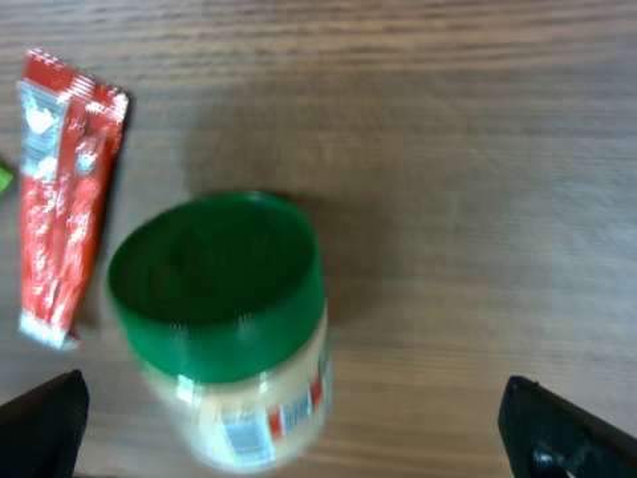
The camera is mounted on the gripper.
At what distance from the camera does the point at 331,276 appear? Reply in plain English.
Answer: Depth: 18.0 cm.
Is the point at 335,264 in front of the point at 430,105, as seen from the camera? Write 1 for yes and 0 for no.
Answer: 0
Out of the point at 348,223 and the point at 527,37, which one is the farther away? Reply in plain English.
Answer: The point at 348,223, by depth.
Relative to the camera, is the point at 457,349 nearer than the point at 390,126? Write 1 for yes and 0 for no.
Answer: 0
How far is the point at 430,105 from the point at 331,276? Reply in plain English.
Answer: 8.0 cm or so.
Based on this photo, what's the distance between the point at 348,223 and the point at 527,37? Reply in plain English.
Answer: They're about 7.9 cm apart.
